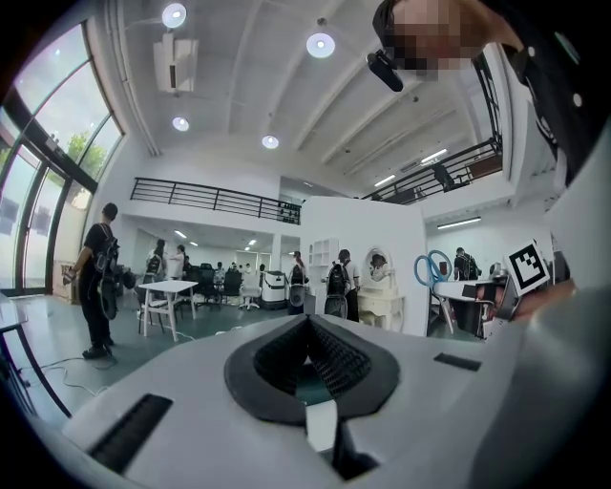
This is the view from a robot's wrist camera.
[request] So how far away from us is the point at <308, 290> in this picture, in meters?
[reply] 3.134
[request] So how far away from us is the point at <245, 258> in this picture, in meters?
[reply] 7.655
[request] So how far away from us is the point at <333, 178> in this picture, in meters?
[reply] 6.454
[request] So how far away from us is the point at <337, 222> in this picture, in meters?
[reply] 3.370
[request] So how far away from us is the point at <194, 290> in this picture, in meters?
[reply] 2.935
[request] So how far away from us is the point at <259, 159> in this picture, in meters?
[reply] 4.887
